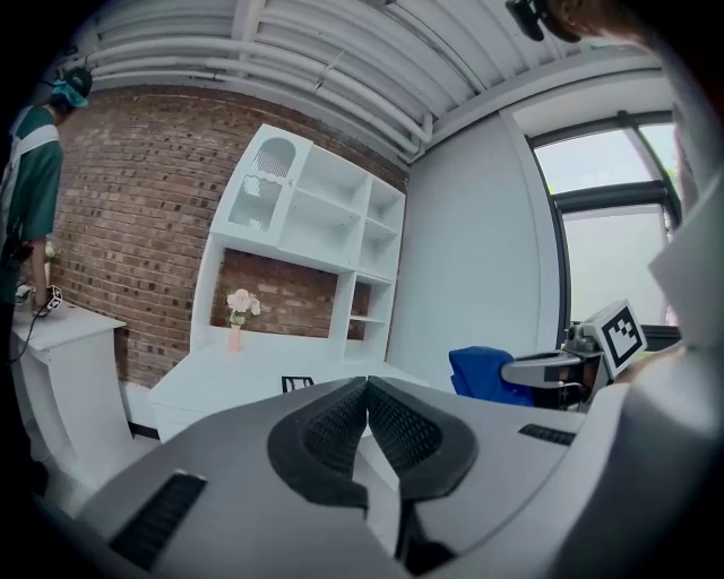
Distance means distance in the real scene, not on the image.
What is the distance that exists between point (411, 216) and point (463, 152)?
74.4cm

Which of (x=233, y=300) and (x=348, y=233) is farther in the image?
(x=348, y=233)

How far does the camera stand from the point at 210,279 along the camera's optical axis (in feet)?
2.14

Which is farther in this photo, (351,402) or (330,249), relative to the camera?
(330,249)

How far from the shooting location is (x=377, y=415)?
9.5 cm

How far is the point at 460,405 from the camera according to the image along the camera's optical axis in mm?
66

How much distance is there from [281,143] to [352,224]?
24.02 inches

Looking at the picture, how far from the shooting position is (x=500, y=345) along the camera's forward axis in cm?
76.8

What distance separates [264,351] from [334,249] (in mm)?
741

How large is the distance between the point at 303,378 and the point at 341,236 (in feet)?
2.89

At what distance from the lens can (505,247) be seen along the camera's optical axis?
819 millimetres

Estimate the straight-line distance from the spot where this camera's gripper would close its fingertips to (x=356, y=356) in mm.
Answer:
955

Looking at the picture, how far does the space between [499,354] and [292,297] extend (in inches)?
41.48

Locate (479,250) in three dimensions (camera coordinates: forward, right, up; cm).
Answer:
(95.3, 71.8, 26.0)

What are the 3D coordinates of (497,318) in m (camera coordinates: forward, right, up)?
(0.811, 0.732, -0.149)

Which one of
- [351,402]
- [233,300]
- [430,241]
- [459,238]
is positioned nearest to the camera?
[351,402]

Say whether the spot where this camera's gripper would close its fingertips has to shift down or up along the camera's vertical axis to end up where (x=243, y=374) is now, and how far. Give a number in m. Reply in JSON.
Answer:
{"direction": "down", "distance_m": 0.246}

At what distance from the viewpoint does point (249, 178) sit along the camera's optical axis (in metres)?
0.61

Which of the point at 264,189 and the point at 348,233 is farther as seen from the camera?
the point at 348,233

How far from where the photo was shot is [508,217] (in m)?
0.81

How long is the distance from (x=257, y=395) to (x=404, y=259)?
4.609 feet

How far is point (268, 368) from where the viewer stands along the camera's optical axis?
24.39 inches

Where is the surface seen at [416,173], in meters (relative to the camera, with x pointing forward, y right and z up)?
(1.521, 0.530, 1.216)

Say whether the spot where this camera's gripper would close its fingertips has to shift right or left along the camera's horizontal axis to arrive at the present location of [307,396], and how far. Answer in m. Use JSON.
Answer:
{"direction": "left", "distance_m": 0.040}

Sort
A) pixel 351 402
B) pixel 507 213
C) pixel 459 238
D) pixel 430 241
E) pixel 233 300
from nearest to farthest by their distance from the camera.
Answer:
pixel 351 402
pixel 233 300
pixel 507 213
pixel 459 238
pixel 430 241

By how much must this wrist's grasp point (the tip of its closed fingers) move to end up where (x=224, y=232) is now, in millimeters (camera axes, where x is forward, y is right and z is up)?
(459, -586, 297)

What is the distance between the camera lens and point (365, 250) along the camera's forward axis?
1.24 metres
